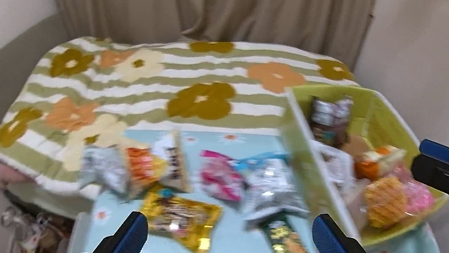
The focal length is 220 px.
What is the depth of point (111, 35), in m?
1.270
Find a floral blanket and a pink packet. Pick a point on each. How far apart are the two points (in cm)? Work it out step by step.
Floral blanket: at (91, 89), depth ≈ 87.4 cm
Pink packet: at (222, 182), depth ≈ 34.3 cm
Gap across the image ≈ 77.4 cm
Depth gap = 87.4 - 34.3 = 53.1 cm
Distance = sqrt(gap across the image^2 + depth gap^2) = sqrt(77.4^2 + 53.1^2) = 93.9 cm
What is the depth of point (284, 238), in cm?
31.9
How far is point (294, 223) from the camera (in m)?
0.341
